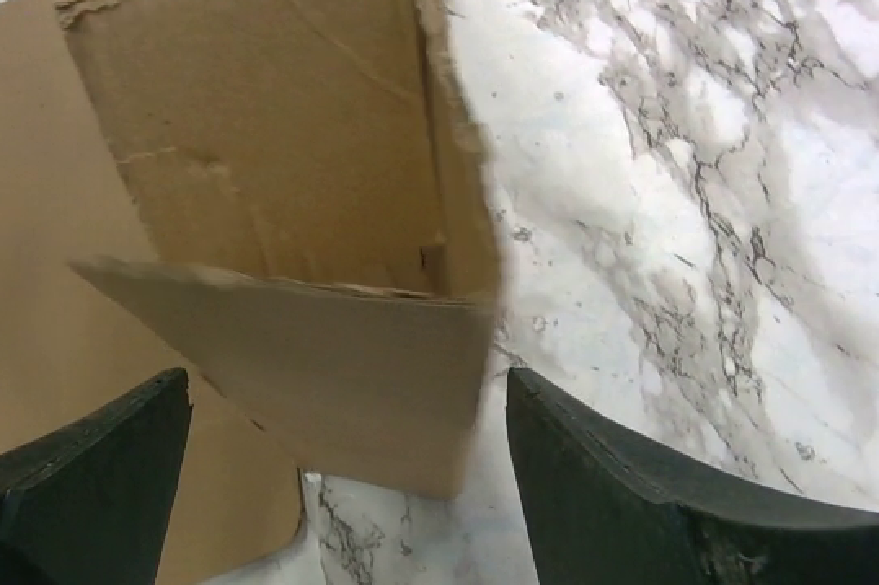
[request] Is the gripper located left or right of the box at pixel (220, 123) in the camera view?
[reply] right
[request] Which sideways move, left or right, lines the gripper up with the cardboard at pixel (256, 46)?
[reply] left
